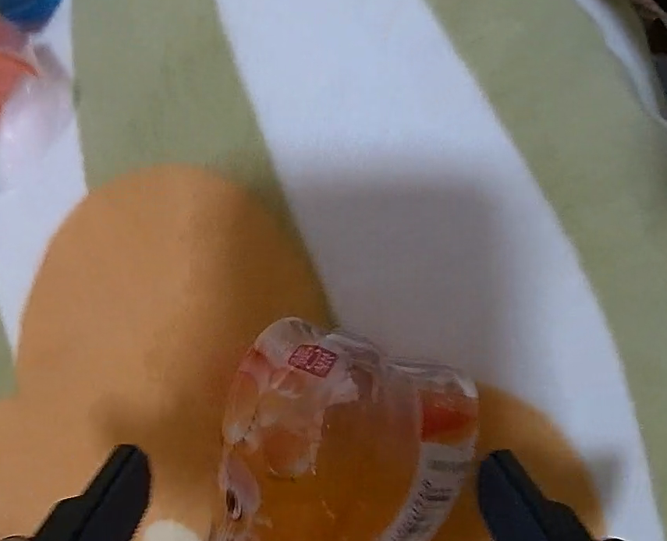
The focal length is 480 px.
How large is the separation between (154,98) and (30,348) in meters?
0.107

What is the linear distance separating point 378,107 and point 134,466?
12.4 cm

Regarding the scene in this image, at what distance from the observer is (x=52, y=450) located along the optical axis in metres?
0.150

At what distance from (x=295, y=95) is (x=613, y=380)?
13.3cm

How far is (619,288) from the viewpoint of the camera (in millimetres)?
127

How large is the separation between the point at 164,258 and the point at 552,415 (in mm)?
130

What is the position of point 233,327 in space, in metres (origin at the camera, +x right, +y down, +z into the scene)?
(-0.030, 0.017, 0.143)

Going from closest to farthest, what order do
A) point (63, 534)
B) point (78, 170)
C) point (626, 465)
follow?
1. point (63, 534)
2. point (626, 465)
3. point (78, 170)

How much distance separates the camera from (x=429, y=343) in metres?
0.132

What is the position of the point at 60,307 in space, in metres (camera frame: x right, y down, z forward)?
(-0.101, 0.011, 0.158)

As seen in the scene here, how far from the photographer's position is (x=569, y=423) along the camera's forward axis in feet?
0.397

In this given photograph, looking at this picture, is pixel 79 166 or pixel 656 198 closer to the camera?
pixel 656 198

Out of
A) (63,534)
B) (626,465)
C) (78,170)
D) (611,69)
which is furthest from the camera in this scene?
(78,170)

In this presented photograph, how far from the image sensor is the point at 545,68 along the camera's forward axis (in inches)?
5.53

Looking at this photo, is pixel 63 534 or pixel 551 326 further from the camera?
pixel 551 326

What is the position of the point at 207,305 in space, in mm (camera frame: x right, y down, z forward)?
(-39, 11, 146)

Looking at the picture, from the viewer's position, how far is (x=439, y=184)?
140mm

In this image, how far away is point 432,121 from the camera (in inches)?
5.65

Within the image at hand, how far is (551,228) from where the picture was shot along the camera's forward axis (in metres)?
0.132

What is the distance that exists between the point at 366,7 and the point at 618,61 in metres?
0.090

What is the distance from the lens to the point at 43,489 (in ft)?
0.489

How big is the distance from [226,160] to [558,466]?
0.457ft

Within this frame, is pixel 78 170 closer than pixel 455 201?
No
